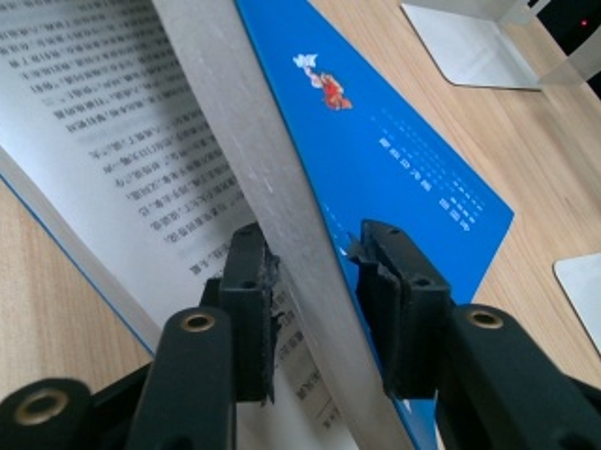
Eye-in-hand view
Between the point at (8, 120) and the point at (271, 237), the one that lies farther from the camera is the point at (8, 120).
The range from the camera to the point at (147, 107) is 6.5 in.
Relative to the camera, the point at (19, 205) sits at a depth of 5.2 in.
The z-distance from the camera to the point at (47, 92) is 5.7 in.
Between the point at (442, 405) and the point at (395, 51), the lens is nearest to the point at (442, 405).
